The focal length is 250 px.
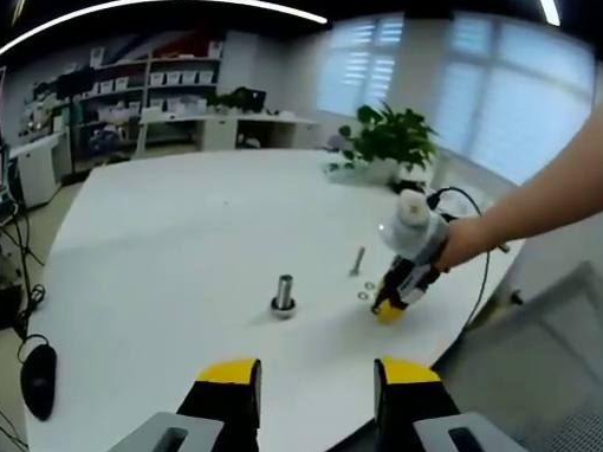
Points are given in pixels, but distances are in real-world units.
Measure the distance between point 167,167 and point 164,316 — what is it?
75.1cm

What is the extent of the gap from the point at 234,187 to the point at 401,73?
121.41 inches

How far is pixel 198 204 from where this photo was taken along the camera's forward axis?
625 mm

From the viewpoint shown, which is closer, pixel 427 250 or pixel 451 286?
pixel 427 250

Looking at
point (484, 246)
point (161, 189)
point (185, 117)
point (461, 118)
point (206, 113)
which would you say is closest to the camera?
point (484, 246)

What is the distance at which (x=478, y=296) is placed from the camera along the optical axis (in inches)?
17.66

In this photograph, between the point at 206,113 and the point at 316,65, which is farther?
the point at 316,65

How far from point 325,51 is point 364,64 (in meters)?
1.17

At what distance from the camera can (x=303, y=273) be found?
0.44 meters

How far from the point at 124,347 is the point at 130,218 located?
0.38 meters

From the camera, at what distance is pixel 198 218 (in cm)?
56.0

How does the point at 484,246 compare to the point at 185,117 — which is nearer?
the point at 484,246

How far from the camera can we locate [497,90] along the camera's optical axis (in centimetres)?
170.2

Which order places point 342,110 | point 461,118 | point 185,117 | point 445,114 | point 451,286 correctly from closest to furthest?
point 451,286
point 461,118
point 445,114
point 185,117
point 342,110

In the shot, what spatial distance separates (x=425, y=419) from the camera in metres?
0.05

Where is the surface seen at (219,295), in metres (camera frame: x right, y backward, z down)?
(-0.129, -0.365, 0.105)

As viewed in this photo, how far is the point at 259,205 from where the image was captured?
0.67 metres

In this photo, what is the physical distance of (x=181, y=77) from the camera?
4.29 m

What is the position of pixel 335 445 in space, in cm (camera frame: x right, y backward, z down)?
(3.3, -19.0, 23.3)

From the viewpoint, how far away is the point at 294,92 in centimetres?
476.9

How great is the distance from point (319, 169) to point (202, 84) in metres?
5.10

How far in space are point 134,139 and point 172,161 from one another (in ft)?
13.60

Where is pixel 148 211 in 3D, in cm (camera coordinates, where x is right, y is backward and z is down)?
(-39.2, -55.7, -4.6)
